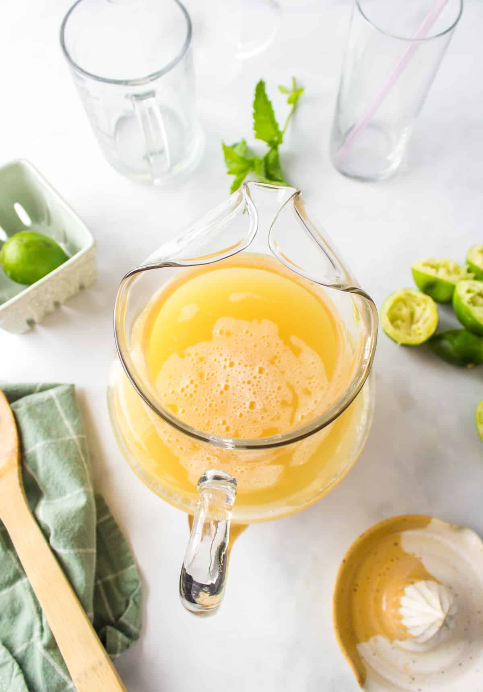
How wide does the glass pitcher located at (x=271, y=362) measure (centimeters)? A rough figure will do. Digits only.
15

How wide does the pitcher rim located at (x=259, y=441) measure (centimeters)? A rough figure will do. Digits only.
13

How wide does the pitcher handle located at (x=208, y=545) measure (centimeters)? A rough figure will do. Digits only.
2

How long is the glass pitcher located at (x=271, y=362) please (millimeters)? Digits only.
252

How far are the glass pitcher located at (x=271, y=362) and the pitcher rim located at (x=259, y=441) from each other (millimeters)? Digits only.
84

